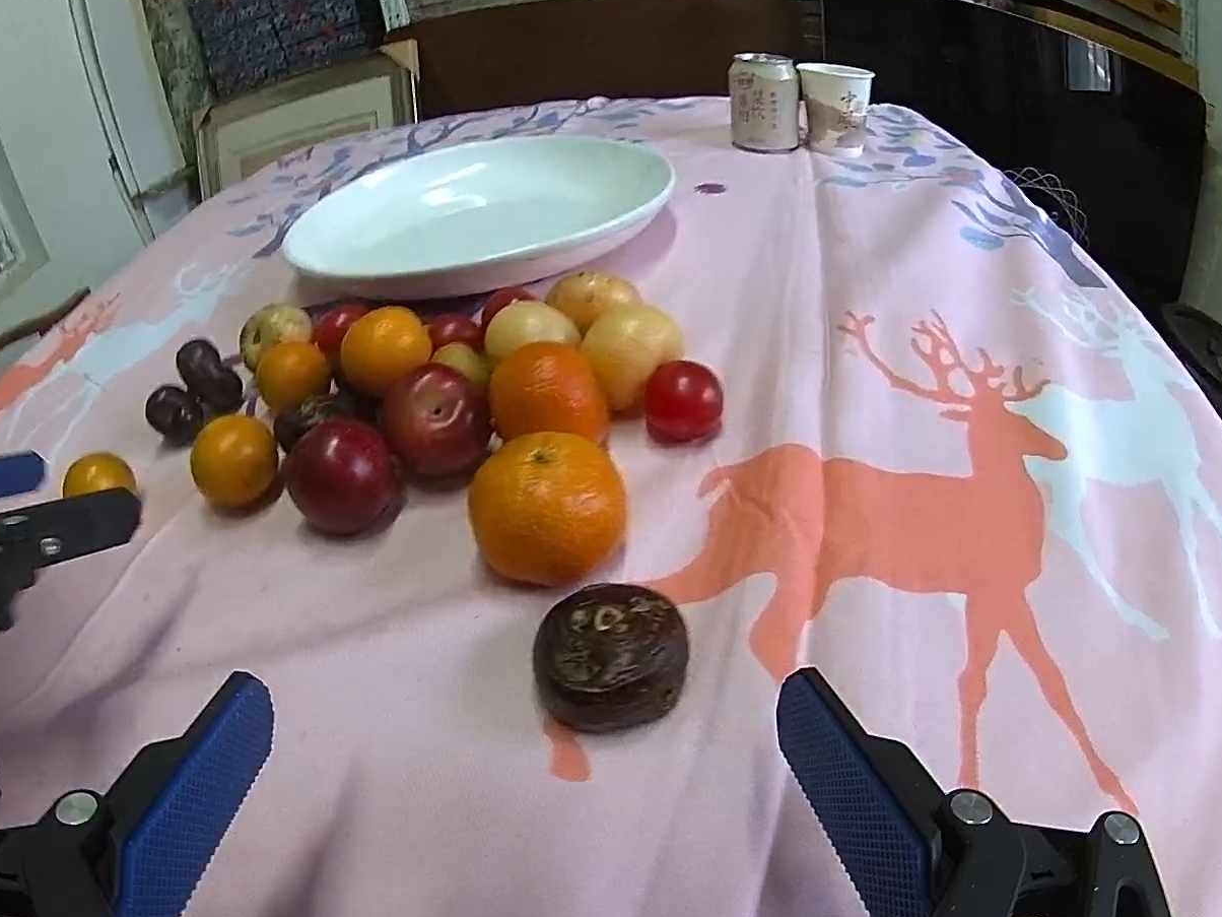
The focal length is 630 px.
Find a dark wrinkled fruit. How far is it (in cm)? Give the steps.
Position in the image: (611, 657)
Endpoints: (532, 659), (688, 659)
Size in pixels = 688 - 532 = 156 px
True size: about 4.0 cm
Depth = focal length * true size / size in pixels = 630 * 4.0 / 156 = 16.2 cm
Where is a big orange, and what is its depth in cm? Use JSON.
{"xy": [548, 505], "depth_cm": 17.0}
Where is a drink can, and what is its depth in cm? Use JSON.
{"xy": [763, 103], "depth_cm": 43.9}
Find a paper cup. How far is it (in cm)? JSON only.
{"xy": [835, 108], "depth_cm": 42.2}
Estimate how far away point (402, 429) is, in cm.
21.2
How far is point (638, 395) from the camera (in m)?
0.229
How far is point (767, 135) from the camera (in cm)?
46.0
